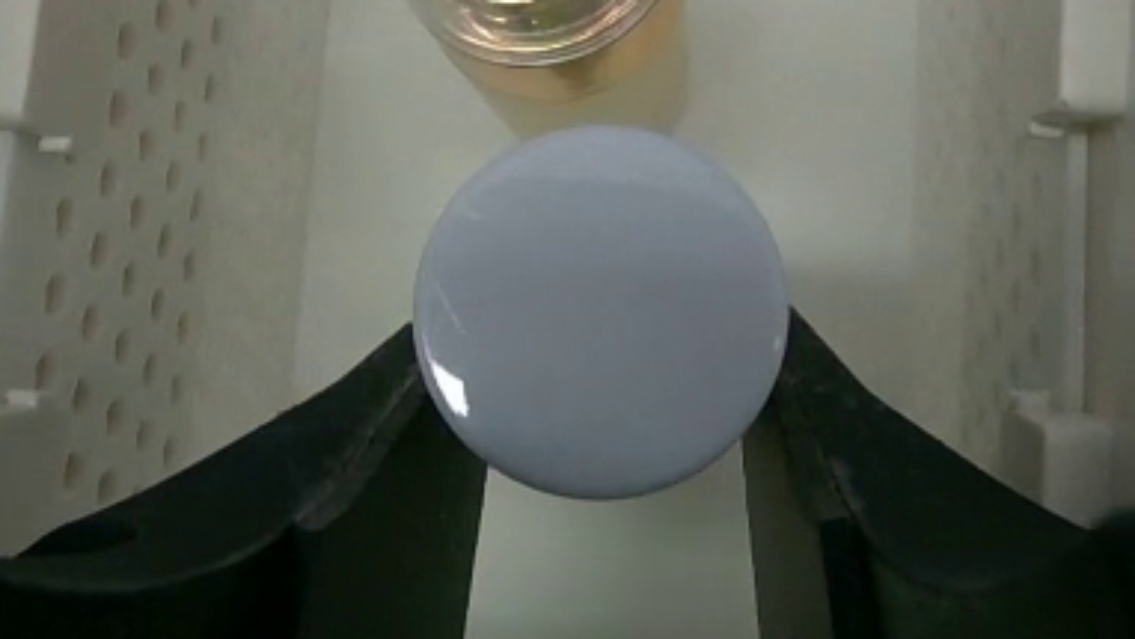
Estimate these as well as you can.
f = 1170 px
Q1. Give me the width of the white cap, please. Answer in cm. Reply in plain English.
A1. That'd be about 3.2 cm.

